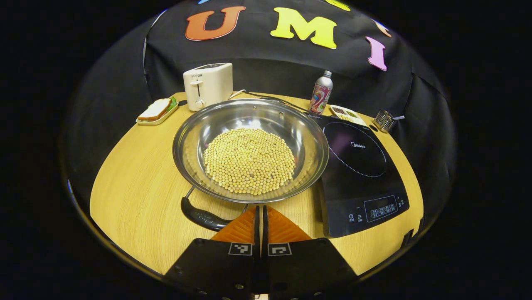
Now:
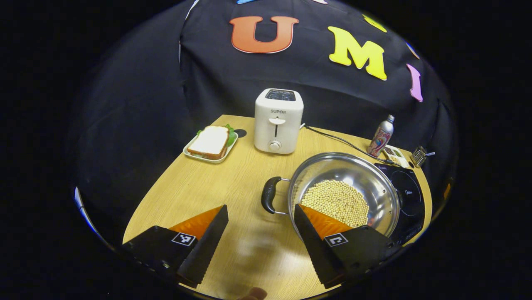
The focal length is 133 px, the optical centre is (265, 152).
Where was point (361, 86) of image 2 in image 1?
[305, 54]
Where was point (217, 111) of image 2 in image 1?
[173, 90]
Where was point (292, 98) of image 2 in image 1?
[218, 66]
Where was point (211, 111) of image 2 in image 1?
[168, 91]
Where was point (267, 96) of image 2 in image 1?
[199, 68]
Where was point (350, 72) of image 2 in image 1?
[293, 43]
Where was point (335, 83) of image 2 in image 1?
[276, 53]
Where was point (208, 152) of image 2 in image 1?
[150, 116]
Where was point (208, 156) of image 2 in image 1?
[150, 119]
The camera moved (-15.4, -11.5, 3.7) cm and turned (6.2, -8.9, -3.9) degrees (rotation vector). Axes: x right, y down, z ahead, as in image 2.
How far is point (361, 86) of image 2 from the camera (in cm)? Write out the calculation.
Match in image 1: (305, 54)
Lens distortion: too large to triangulate
Depth by eye ≈ 44.1 cm
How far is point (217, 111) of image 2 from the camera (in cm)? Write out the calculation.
Match in image 1: (173, 90)
Lens distortion: too large to triangulate
Depth by eye ≈ 62.3 cm
